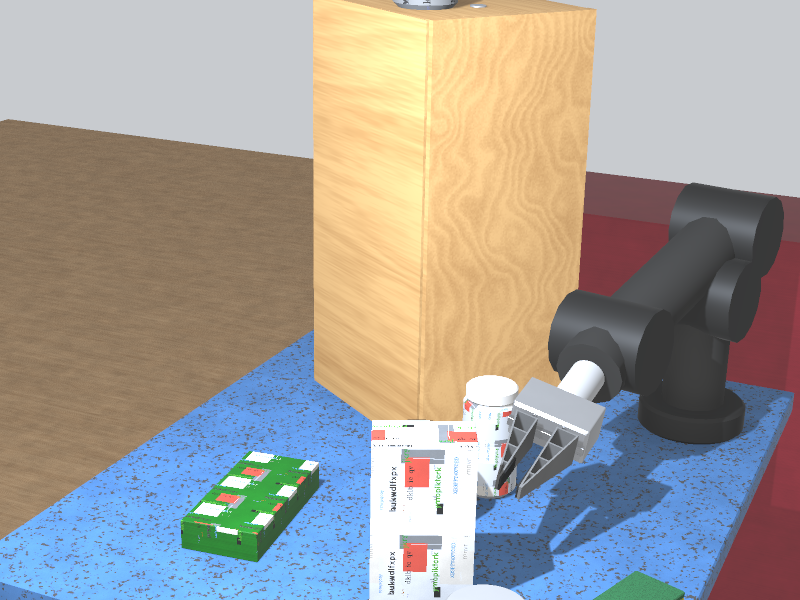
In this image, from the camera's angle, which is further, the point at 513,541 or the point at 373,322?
the point at 373,322

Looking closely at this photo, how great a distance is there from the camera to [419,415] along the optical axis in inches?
64.47

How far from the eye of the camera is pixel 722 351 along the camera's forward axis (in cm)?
168.3

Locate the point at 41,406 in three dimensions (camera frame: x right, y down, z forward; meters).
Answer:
(-1.006, 0.299, 3.767)

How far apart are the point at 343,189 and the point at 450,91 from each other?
24.8 cm

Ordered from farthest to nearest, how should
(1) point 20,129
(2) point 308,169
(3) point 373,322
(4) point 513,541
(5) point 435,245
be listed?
1. (1) point 20,129
2. (2) point 308,169
3. (3) point 373,322
4. (5) point 435,245
5. (4) point 513,541

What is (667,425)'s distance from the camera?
1.692 m

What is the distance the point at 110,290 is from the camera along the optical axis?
15.411 ft

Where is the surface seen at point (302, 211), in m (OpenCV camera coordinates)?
(-0.413, -0.375, 5.688)

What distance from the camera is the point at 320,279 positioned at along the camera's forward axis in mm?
1796

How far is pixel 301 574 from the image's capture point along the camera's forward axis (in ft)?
4.534

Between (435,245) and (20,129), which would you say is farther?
(20,129)

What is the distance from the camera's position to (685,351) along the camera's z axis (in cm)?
168.1

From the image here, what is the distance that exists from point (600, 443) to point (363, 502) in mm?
337

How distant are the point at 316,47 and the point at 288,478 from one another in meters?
0.555

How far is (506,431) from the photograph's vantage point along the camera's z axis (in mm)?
1514

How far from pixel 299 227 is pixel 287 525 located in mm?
4037
